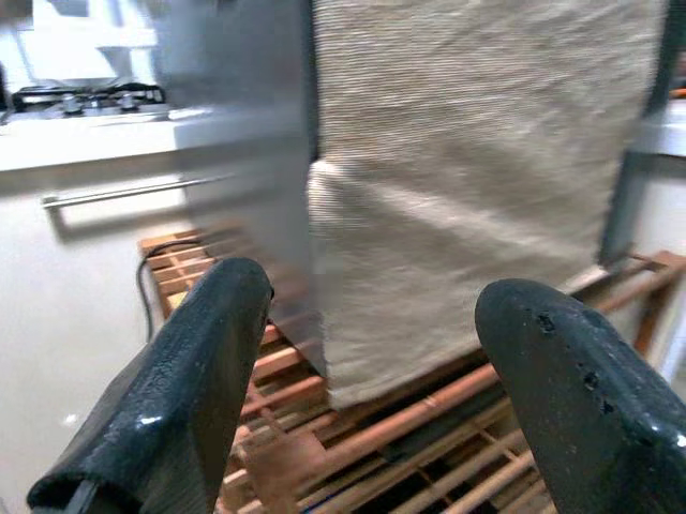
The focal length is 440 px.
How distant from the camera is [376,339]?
0.296 m

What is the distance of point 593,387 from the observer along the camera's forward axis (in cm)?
6.3

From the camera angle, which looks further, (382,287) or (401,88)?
(382,287)

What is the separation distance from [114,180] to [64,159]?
0.064 meters

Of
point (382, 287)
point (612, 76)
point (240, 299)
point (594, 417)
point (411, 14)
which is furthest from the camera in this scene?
point (612, 76)

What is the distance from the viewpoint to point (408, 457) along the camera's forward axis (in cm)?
48.4

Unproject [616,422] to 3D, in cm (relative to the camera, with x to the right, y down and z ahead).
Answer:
(3.9, 2.4, 5.8)

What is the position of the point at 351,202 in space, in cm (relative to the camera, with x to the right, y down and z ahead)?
(0.8, -2.9, 25.3)

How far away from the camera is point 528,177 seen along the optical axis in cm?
31.6

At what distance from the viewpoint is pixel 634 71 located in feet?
1.128

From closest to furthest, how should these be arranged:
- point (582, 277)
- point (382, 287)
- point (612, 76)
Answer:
point (382, 287)
point (612, 76)
point (582, 277)

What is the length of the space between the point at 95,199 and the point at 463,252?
1.683 feet

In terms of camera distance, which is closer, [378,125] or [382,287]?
[378,125]

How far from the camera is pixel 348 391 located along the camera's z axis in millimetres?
301

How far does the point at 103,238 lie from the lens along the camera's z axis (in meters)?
0.619

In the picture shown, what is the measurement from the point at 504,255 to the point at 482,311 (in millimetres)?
249

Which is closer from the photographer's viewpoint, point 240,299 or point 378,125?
point 240,299

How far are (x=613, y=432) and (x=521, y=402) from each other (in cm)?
2.8

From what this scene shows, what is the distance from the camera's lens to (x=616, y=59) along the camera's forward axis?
326 mm

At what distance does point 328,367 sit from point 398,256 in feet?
0.293

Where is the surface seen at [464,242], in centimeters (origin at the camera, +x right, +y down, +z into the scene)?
(9.1, -0.7, 30.2)

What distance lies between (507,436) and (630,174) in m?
0.325

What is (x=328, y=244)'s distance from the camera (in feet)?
0.853
